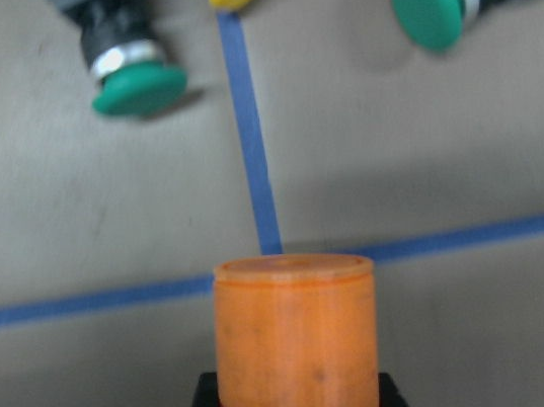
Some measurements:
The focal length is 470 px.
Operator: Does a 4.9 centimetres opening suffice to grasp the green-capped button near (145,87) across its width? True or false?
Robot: true
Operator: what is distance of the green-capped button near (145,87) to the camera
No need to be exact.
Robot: around 17 centimetres
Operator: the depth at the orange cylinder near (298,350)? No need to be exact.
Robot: around 12 centimetres
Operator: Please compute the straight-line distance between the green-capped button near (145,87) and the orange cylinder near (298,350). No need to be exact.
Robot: around 11 centimetres
